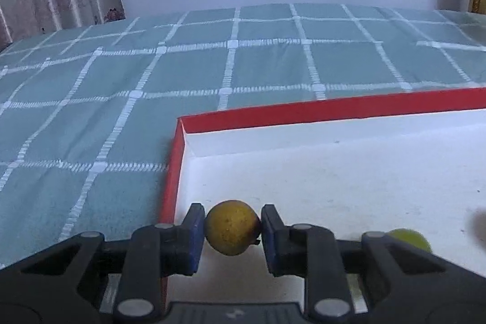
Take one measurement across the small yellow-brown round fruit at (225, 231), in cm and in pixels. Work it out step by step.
Physical size ≈ 2.4 cm
Edge pixels: (211, 246), (250, 207)
Size in the image = √((250 − 211)² + (246 − 207)²) = 55 px
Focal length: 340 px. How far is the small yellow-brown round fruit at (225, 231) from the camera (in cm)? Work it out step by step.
Distance = focal length × physical size / size in the image = 340 × 2.4 / 55 = 14.8 cm
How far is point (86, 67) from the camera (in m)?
0.39
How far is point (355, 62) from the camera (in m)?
0.34
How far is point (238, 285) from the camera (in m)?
0.16
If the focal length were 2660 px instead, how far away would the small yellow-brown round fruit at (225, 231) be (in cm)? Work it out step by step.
Distance = focal length × physical size / size in the image = 2660 × 2.4 / 55 = 116.1 cm
